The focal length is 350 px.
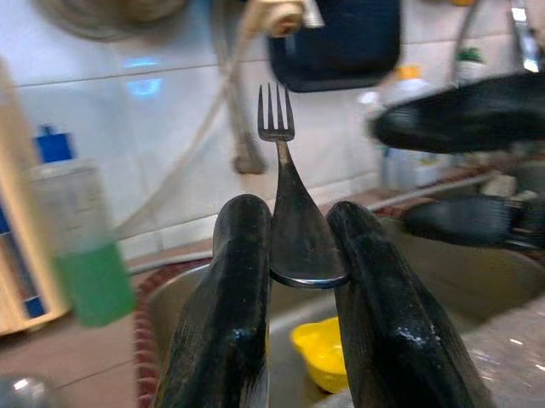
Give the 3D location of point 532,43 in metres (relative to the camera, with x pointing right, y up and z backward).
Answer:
(0.591, 0.372, -0.778)

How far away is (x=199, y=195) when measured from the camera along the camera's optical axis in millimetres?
566

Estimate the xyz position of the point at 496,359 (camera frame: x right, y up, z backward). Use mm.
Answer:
(135, -94, -207)

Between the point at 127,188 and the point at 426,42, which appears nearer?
the point at 127,188

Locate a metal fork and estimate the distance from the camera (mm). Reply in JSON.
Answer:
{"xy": [289, 242], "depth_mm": 90}

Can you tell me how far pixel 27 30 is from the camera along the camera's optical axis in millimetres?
445

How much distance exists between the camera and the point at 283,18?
0.38 metres

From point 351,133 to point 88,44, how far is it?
0.47 m

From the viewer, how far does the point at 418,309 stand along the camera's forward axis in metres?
0.06

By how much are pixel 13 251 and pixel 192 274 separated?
0.712 feet

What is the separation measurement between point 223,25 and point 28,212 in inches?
15.15

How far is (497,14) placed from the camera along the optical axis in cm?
75.1

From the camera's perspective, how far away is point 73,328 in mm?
359

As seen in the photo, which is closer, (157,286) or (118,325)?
(118,325)

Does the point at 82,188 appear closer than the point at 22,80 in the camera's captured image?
Yes

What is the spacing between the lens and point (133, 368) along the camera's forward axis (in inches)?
11.34

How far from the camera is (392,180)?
594mm

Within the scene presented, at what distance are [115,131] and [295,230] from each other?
0.49 m
